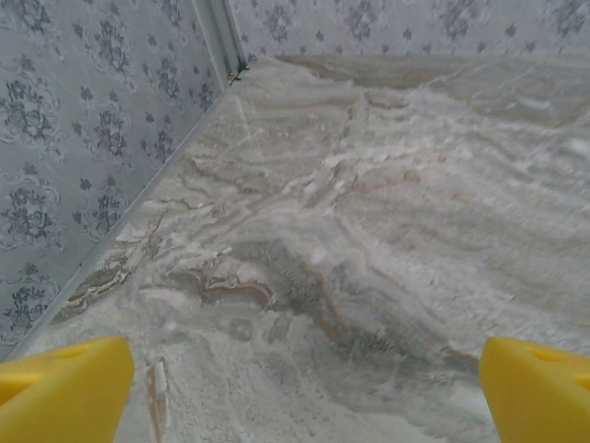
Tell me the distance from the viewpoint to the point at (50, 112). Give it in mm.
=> approx. 339 mm
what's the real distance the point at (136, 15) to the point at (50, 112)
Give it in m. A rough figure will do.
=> approx. 0.17 m
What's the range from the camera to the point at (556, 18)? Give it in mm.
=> approx. 413 mm
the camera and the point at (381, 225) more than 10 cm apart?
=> yes
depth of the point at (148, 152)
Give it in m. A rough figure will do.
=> approx. 0.46 m
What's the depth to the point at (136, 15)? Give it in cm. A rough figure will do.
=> approx. 42 cm
